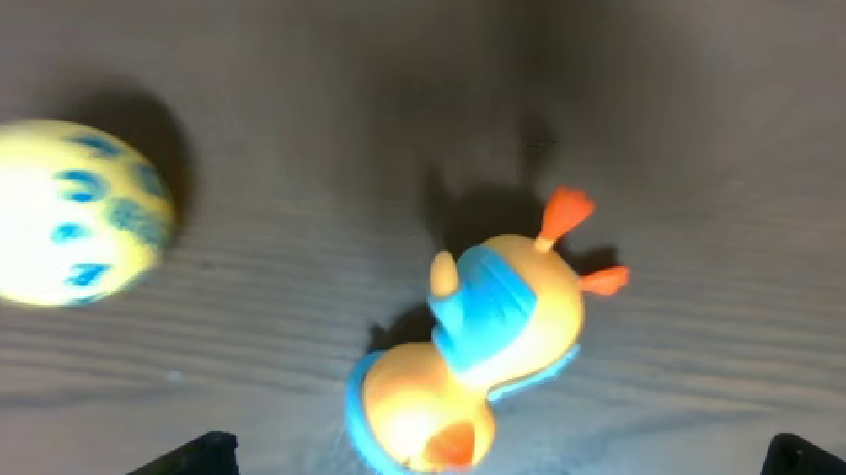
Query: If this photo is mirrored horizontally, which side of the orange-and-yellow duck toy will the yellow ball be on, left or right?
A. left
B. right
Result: B.
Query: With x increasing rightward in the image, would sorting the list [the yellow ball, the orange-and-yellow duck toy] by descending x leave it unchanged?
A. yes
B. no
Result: B.
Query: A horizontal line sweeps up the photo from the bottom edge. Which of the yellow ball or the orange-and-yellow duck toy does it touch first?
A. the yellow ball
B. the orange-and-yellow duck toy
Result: B.
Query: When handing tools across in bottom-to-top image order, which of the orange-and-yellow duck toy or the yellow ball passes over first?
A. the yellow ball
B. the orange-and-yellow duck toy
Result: B.
